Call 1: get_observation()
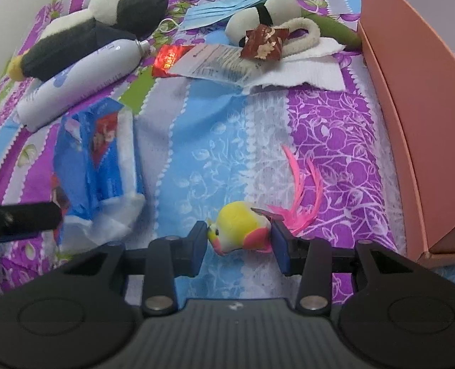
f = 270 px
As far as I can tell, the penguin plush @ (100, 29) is 359 millimetres from the camera.
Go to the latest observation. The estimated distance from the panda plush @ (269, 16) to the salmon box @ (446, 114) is 266 millimetres.
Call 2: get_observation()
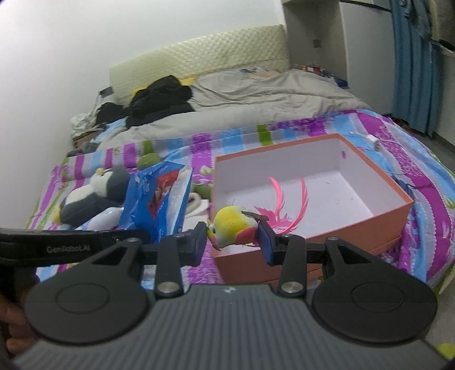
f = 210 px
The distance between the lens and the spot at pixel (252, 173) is 564 millimetres.
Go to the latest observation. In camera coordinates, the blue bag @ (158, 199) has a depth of 219 millimetres.
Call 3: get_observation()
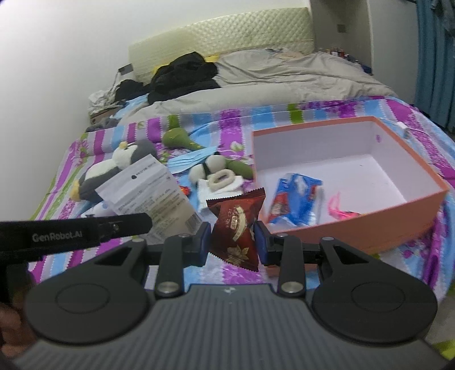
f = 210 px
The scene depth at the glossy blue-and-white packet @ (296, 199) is 395 millimetres.
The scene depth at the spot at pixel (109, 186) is 178 millimetres.
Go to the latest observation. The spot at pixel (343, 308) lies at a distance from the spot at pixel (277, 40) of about 2166 millimetres.
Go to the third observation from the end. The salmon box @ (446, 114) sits 102 millimetres from the camera.
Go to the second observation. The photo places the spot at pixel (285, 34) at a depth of 1746 millimetres.
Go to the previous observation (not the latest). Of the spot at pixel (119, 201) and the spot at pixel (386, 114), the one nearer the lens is the spot at pixel (119, 201).
